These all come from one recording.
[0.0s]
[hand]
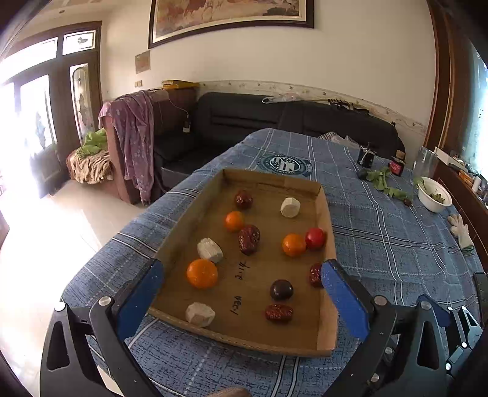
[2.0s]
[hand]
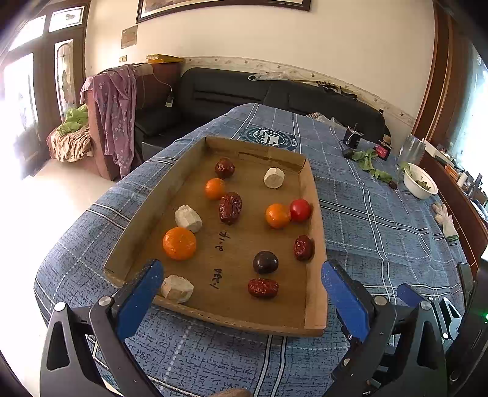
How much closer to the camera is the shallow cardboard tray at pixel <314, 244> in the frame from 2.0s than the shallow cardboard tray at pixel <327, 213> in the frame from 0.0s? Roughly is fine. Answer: 7 cm
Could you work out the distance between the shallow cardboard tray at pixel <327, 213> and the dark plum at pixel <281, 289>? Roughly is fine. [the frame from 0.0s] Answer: 15 cm
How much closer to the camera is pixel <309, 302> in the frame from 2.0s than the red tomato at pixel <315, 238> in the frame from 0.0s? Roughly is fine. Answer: 8 cm
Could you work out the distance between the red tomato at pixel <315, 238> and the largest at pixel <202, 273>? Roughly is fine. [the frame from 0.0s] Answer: 16 cm
